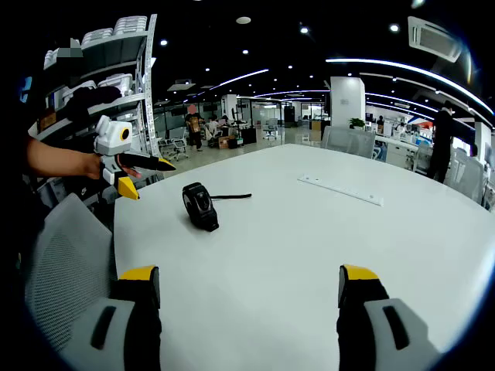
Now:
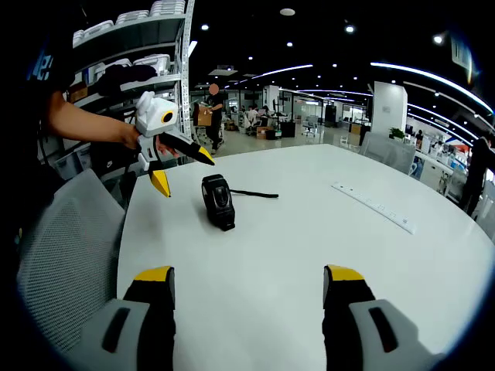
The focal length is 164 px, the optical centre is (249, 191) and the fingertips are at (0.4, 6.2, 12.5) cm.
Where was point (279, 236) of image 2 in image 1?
[259, 230]
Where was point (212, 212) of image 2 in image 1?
[196, 217]
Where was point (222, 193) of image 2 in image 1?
[203, 197]
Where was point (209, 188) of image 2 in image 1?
[191, 195]
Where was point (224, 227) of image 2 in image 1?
[210, 228]
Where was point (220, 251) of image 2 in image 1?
[209, 251]
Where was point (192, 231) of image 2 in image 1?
[179, 237]
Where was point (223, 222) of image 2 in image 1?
[207, 223]
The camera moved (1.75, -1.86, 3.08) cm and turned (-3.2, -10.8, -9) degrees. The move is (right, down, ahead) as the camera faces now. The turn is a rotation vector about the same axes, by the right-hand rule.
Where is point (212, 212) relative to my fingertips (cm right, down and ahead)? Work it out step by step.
Same point in image 1: (196, 217)
Lens distortion: too large to triangulate
Depth ≈ 31.8 cm
Right of the camera ≈ -7.5 cm
Down from the camera ≈ 4.3 cm
Offset = (right, down, depth) - fingertips = (-7.5, 4.3, 31.8) - (0.4, 6.2, 12.5) = (-7.9, -1.9, 19.3) cm
Is that point where the fingertips would close? no
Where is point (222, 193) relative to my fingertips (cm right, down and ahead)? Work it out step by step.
Same point in image 1: (203, 197)
Lens distortion: too large to triangulate
Depth ≈ 31.3 cm
Right of the camera ≈ -5.3 cm
Down from the camera ≈ 0.5 cm
Offset = (right, down, depth) - fingertips = (-5.3, 0.5, 31.3) - (0.4, 6.2, 12.5) = (-5.7, -5.7, 18.8) cm
Is that point where the fingertips would close? no
